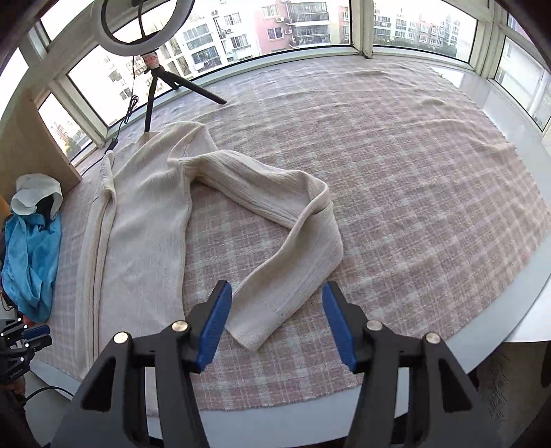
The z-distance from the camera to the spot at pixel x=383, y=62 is 38.6 cm.
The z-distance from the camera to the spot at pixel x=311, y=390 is 16.4 cm.
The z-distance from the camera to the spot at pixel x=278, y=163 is 28.0 cm.
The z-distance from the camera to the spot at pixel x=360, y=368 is 6.2 cm.
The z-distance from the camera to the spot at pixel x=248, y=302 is 21.2 cm.
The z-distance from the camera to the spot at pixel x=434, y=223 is 20.8 cm.
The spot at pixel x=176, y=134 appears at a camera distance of 35.8 cm.
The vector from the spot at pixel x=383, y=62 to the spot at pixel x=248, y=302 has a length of 64.8 cm.
